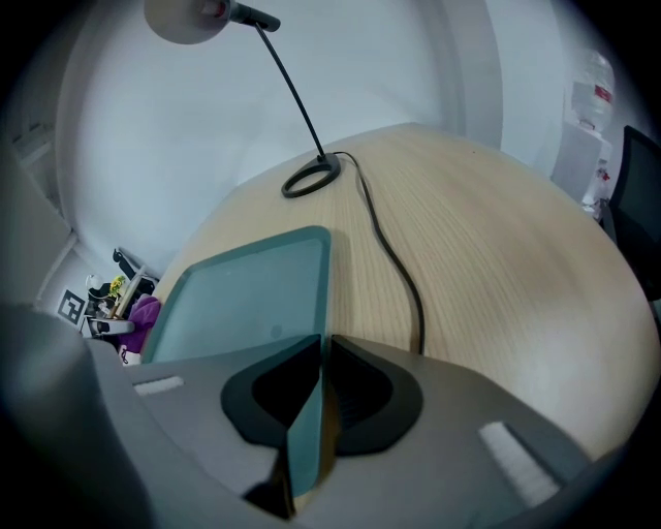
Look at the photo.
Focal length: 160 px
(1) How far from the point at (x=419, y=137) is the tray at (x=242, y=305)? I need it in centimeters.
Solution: 55.0 cm
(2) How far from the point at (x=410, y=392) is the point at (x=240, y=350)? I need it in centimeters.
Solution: 15.3 cm
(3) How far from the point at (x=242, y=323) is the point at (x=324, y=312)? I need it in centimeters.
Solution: 9.1 cm
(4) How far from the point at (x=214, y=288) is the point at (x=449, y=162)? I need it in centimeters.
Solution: 43.1 cm
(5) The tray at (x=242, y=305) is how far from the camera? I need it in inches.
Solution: 6.2 in
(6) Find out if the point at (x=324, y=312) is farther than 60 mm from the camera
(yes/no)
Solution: Yes
